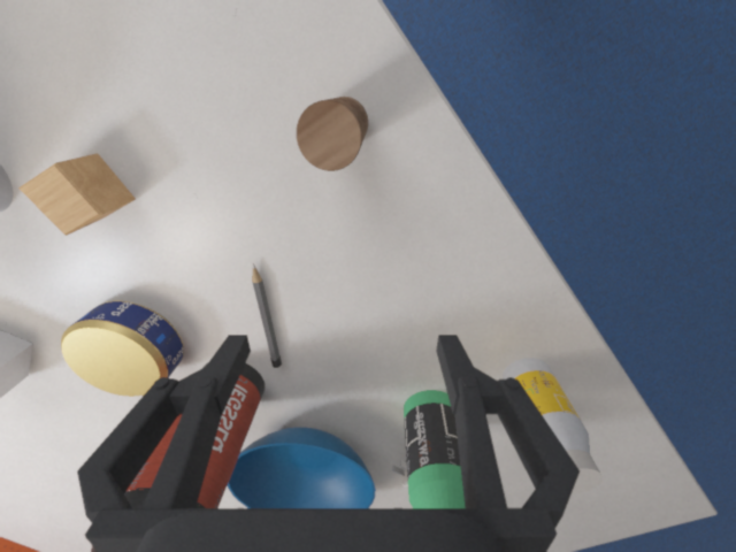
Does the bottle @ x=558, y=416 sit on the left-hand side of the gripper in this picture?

Nope.

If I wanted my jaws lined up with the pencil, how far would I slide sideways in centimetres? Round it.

7 left

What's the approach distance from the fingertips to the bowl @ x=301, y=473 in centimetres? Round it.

11

